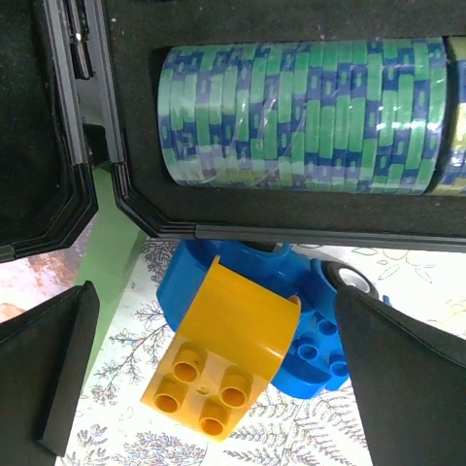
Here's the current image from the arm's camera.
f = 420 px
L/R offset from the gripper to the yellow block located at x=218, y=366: 1 millimetre right.
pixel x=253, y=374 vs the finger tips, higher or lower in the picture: Lower.
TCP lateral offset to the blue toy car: 32 millimetres right.
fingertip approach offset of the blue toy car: 16 millimetres.
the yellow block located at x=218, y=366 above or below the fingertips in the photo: Below.
